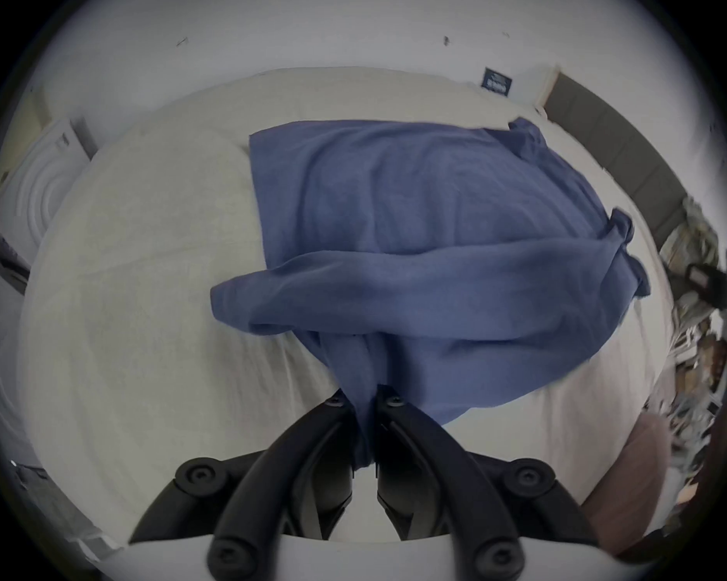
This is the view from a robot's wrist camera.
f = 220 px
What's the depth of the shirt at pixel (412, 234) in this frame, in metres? About 0.172 m.
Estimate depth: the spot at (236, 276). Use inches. About 5.7 in.
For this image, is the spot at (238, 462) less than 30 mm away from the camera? Nope.
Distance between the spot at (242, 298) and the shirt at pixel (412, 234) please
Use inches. About 5.3 in.
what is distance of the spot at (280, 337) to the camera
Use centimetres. About 13.2 cm.
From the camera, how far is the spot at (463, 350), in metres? About 0.137 m.
